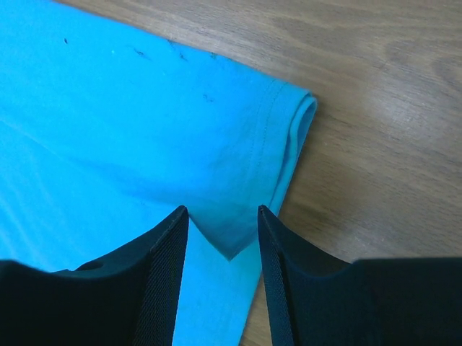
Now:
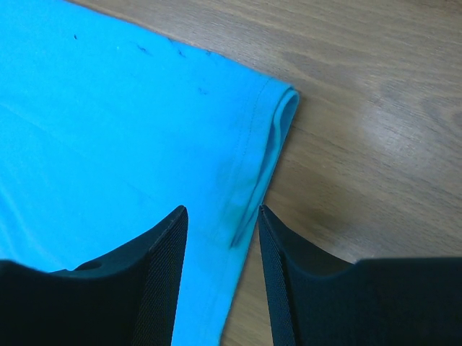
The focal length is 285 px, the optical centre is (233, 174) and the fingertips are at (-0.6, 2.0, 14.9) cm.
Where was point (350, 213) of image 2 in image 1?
[356, 194]
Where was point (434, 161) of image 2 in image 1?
[449, 130]
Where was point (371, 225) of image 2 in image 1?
[380, 205]
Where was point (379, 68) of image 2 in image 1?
[383, 27]
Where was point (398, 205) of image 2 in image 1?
[409, 182]
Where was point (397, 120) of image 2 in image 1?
[406, 87]
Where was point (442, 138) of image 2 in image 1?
[458, 104]
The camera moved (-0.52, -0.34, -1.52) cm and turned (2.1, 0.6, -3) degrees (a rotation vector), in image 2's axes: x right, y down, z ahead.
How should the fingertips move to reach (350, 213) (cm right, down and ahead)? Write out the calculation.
In image 1: (356, 194)
Lens distortion: small
Corrected for the turn = (356, 194) rotated by (-2.1, -0.6, 3) degrees = (351, 211)
Shift in y = 211 − 213 = -2 px, too small to triangulate
Depth ≈ 16.9 cm
Right of the camera = (x − centre x) × depth ÷ focal length = (350 − 233) × 16.9 ÷ 285 = 6.9 cm
Down from the camera = (y − centre y) × depth ÷ focal length = (213 − 174) × 16.9 ÷ 285 = 2.3 cm
Offset = (right, down, depth) − fingertips = (6.9, 2.3, 16.9) − (-0.6, 2.0, 14.9) = (7.5, 0.3, 2.0) cm
Would closing now pinch that exact spot? no
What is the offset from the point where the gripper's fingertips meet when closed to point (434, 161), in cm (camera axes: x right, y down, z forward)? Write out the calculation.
In image 1: (449, 130)
Lens distortion: small
Corrected for the turn = (449, 130) rotated by (-2.1, -0.6, 3) degrees = (445, 152)
Shift in x = 445 − 434 = 11 px
Pixels from centre = 445 − 233 = 212 px
Depth = (focal length × move right − pixels from centre × move ahead) ÷ shift = (285 × (-0.52) − 212 × (-1.52)) ÷ 11 = (-148.2 − (-322.24)) ÷ 11 = 174.04 ÷ 11 = 15.8 cm
Right of the camera ≈ 11.3 cm
Down from the camera ≈ -0.8 cm
Offset = (right, down, depth) − fingertips = (11.3, -0.8, 15.8) − (-0.6, 2.0, 14.9) = (11.9, -2.8, 0.9) cm
Would closing now pinch that exact spot? no
